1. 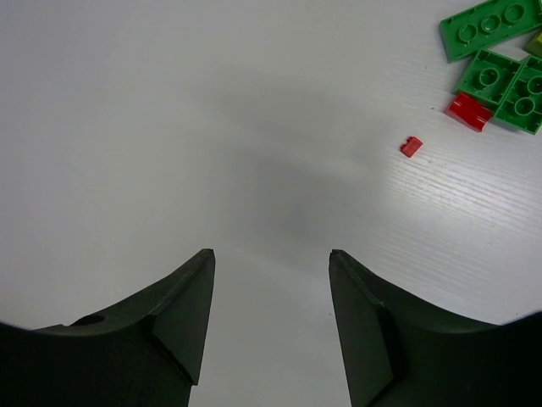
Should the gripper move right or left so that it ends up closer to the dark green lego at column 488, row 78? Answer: right
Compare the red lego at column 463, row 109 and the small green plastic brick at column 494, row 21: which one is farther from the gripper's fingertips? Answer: small green plastic brick
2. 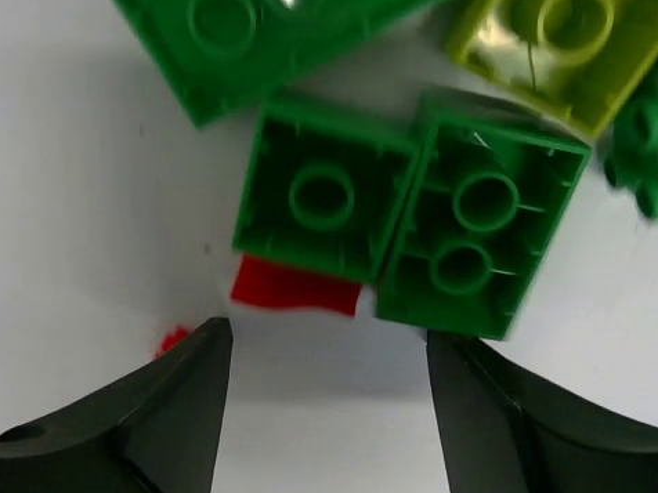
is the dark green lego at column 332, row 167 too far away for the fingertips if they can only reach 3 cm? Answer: yep
